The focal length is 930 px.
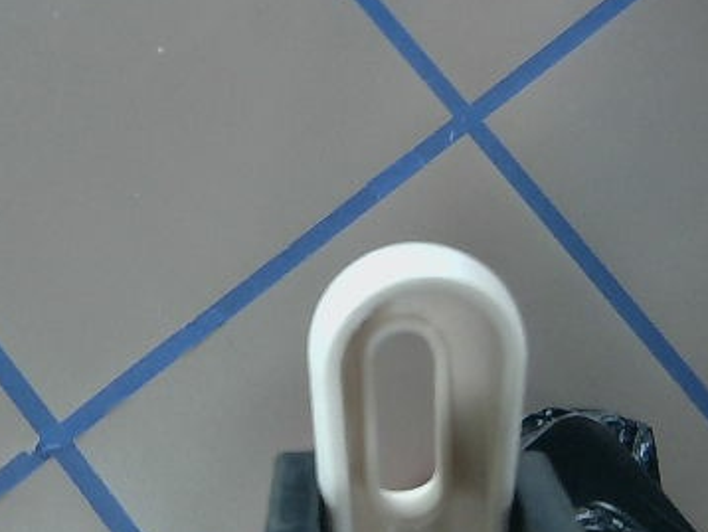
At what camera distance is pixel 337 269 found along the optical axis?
1.379 feet

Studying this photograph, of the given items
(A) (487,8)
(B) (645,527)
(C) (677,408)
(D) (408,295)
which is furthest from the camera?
(A) (487,8)

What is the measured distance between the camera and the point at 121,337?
407mm

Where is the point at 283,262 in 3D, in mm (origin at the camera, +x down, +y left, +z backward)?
(-2, 32, -419)

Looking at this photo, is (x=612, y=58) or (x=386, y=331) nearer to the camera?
(x=386, y=331)

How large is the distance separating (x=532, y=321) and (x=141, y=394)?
0.587 ft

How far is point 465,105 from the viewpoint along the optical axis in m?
0.440

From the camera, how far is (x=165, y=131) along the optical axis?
42.4cm

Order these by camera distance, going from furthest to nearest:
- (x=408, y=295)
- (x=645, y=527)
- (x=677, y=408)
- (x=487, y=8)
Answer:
(x=487, y=8), (x=677, y=408), (x=645, y=527), (x=408, y=295)

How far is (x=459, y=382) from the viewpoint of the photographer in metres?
0.139

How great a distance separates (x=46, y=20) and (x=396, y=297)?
353mm

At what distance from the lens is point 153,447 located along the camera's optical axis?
400 millimetres

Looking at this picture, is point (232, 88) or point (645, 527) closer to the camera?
point (645, 527)

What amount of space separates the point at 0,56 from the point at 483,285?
36.0cm

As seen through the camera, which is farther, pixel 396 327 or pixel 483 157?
pixel 483 157

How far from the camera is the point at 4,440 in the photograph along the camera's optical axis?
39.5cm

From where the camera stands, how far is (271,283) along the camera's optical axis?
0.417 meters

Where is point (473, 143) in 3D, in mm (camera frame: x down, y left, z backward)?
(-58, -56, -437)

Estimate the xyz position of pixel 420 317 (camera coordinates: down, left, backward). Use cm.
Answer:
(0.8, -1.0, -13.5)

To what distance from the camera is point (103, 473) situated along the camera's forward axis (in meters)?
0.396

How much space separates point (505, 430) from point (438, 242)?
292 millimetres

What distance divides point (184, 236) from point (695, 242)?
0.782ft
